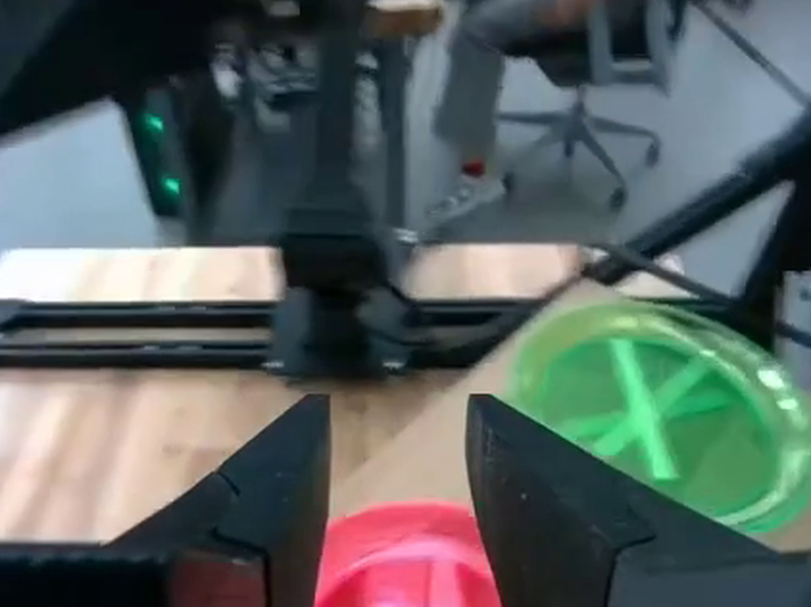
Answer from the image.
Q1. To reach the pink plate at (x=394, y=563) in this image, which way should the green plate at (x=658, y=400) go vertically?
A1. down

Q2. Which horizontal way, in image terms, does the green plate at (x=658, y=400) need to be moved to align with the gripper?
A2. left

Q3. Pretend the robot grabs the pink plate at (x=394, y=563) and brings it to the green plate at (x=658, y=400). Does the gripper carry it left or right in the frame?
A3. right

